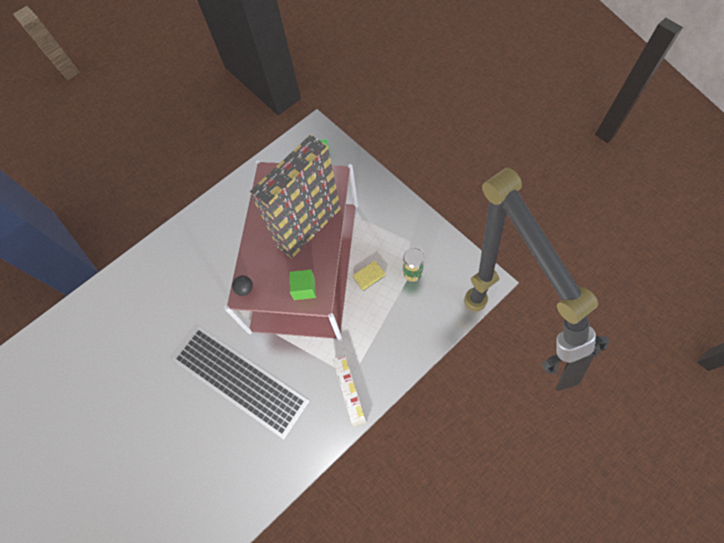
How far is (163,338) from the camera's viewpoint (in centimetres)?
158.9

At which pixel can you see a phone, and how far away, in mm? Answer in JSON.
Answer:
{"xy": [574, 372], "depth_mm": 1262}

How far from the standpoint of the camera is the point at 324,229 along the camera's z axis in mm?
1436

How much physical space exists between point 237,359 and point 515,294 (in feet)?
4.621

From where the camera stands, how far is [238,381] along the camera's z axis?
1502mm

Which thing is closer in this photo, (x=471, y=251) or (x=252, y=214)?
(x=252, y=214)

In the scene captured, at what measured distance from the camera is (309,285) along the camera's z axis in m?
1.306

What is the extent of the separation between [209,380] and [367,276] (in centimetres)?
58.5

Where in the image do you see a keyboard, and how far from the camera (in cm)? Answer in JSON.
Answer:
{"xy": [242, 382], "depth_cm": 150.4}

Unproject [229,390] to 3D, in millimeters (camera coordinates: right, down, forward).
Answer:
(-400, 359, 1493)

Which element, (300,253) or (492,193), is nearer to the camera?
(492,193)

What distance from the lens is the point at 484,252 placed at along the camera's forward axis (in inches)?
49.20

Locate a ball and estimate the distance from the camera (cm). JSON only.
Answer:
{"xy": [242, 285], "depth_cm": 132.4}

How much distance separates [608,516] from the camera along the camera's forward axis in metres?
1.982

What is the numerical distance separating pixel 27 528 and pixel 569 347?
5.052 ft

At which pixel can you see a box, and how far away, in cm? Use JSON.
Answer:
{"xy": [349, 391], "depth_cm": 139.9}

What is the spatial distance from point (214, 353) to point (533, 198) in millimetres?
1809

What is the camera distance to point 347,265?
1.635 m

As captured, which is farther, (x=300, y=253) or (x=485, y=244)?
(x=300, y=253)

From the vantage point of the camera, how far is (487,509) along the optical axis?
2.018 metres

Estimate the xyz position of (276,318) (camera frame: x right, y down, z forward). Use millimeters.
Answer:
(-273, 149, 1578)
